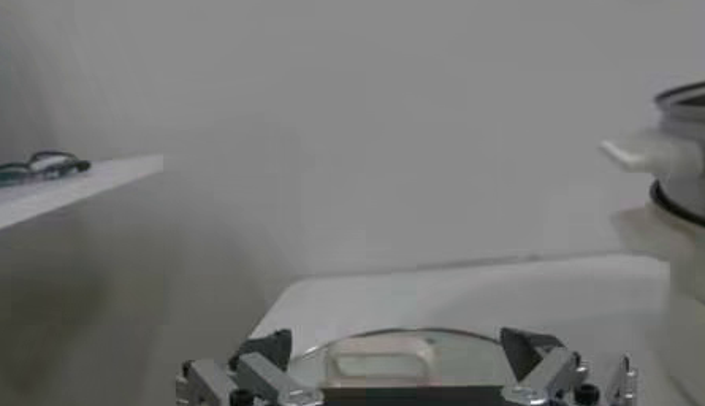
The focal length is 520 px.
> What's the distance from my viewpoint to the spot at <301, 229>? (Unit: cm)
73.5 cm
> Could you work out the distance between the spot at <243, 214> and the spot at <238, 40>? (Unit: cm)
23.5 cm
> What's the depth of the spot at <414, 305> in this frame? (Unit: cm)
60.5 cm
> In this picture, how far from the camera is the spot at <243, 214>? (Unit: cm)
74.4 cm
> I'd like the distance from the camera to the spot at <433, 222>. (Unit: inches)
27.6 in
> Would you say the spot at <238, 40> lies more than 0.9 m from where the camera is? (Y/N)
N
